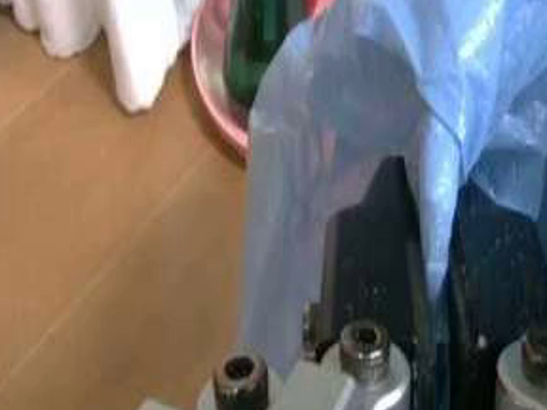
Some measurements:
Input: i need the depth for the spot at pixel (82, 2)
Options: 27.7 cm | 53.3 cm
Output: 53.3 cm
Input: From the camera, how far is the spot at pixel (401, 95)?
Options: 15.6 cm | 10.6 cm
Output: 10.6 cm
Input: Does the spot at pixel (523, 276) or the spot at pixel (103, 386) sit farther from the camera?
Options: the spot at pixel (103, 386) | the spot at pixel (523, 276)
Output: the spot at pixel (103, 386)
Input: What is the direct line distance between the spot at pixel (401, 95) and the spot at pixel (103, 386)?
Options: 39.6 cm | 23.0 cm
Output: 39.6 cm
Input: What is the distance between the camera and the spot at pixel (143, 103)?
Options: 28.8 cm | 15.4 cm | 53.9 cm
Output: 53.9 cm
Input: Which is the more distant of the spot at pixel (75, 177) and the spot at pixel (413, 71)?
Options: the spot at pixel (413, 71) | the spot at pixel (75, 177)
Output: the spot at pixel (75, 177)
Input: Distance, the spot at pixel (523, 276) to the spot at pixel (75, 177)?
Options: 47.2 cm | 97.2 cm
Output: 47.2 cm
